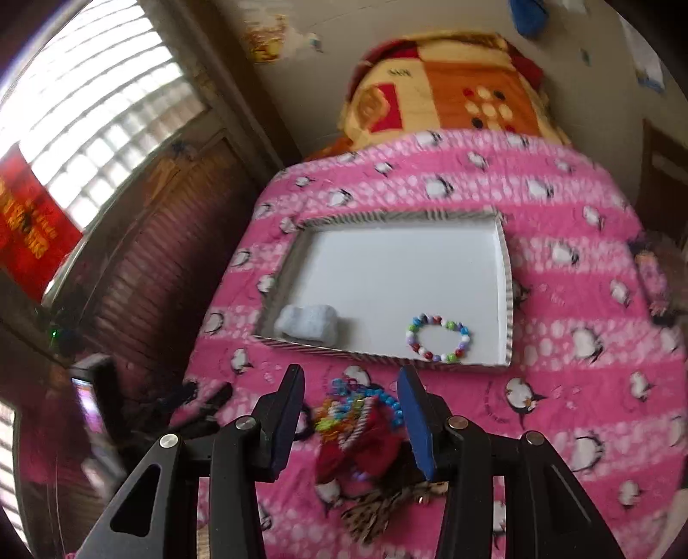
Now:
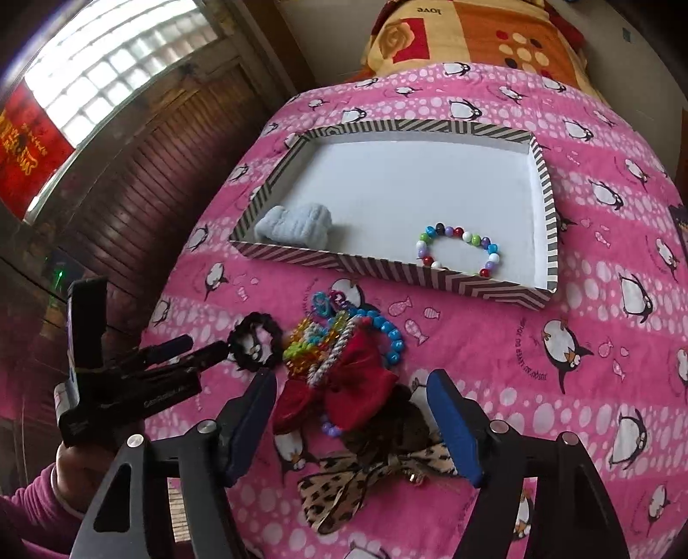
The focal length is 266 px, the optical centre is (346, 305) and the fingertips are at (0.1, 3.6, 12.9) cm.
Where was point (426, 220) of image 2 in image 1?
[412, 311]
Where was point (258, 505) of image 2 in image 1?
[308, 539]
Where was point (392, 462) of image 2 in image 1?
[405, 492]
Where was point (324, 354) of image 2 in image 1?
[349, 426]
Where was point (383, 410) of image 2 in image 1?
[395, 460]
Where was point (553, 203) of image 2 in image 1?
[511, 285]
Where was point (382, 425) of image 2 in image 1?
[395, 469]
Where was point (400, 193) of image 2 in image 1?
[389, 286]
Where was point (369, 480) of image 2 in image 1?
[391, 506]
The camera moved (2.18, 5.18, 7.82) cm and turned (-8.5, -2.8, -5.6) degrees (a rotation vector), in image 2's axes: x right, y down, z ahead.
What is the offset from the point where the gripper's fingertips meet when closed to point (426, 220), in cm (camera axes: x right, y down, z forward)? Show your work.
Match in image 1: (412, 311)
Lens distortion: too large to triangulate
Estimated depth ~ 24.5 cm
Right of the camera ~ 7.9 cm
Down from the camera ~ -8.3 cm
From the fingertips = (right, down, depth) - fingertips = (7.9, -8.3, 24.5) - (0.1, 3.6, 12.9) = (7.8, -11.9, 11.6) cm
Between the fingers? no
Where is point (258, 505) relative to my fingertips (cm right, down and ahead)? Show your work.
Match in image 1: (308, 539)
Lens distortion: large, but it mostly cancels out here
With the camera's turn undone = (308, 539) rotated by (8.5, 2.8, 5.6) degrees = (306, 472)
Disparity in x = 306 - 258 = 48 px
Pixels from centre = 306 - 346 = -40 px
Depth = (focal length * move right - pixels from centre * move ahead) / disparity = (266 * 2.18 - (-40) * 7.82) / 48 = (579.88 - (-312.8)) / 48 = 892.68 / 48 = 18.6 cm
Right of the camera ~ -8.3 cm
Down from the camera ~ 18.8 cm
From the fingertips = (right, down, depth) - fingertips = (-8.3, 18.8, 18.6) - (0.1, 3.6, 12.9) = (-8.4, 15.2, 5.7) cm
Between the fingers? no
